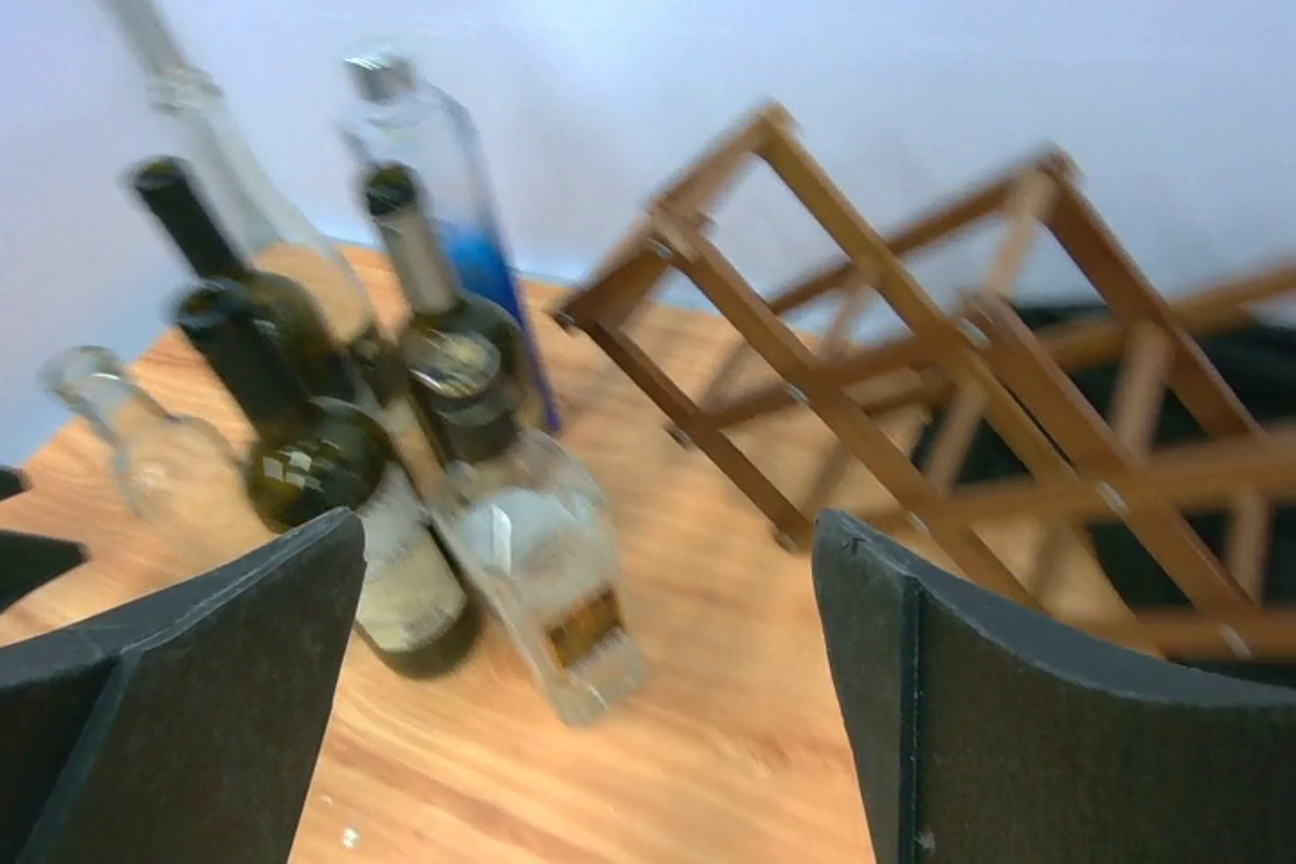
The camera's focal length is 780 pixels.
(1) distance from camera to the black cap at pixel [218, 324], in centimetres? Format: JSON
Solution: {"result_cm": 30}
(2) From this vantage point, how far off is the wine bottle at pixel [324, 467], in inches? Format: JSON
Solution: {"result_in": 14}
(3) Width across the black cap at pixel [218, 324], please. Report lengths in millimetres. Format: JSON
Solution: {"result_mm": 26}
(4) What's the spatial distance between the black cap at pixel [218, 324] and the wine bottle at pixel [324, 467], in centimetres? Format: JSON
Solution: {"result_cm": 9}
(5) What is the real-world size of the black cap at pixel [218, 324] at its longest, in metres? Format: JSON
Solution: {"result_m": 0.07}
